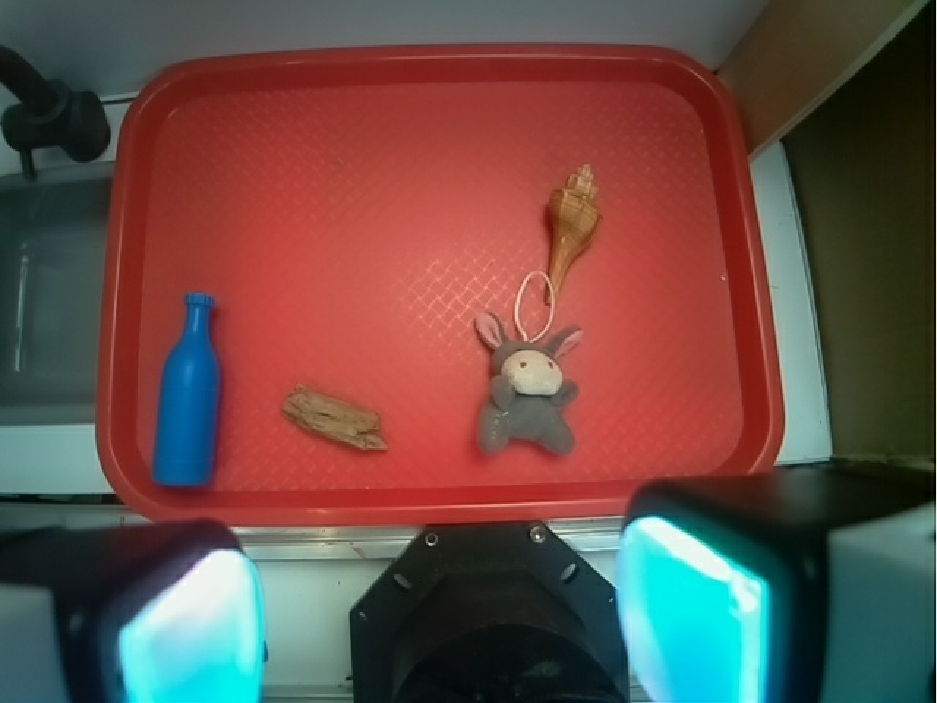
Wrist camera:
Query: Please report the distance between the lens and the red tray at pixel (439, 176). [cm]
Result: 32.0 cm
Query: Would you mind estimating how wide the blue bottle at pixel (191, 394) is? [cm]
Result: 3.2 cm
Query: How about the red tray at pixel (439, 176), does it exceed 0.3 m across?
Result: yes
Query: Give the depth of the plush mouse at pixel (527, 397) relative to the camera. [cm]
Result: 28.2 cm
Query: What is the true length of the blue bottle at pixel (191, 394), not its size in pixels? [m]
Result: 0.114 m
